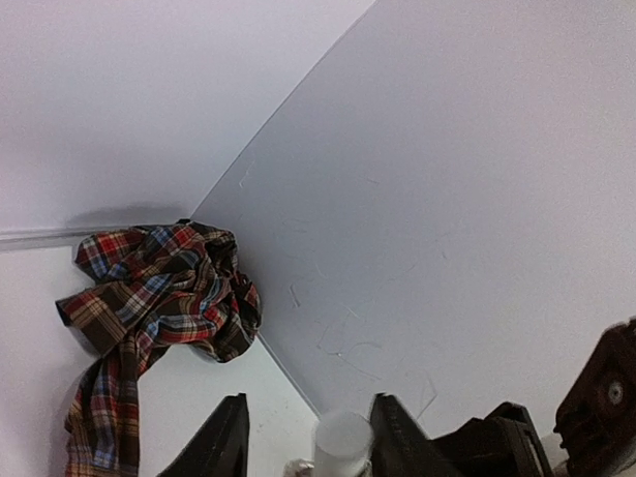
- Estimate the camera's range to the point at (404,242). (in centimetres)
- 58.1 cm
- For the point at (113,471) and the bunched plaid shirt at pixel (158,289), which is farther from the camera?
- The bunched plaid shirt at pixel (158,289)
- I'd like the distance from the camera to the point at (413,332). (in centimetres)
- 58.3 cm
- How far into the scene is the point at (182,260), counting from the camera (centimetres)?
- 53.9 cm
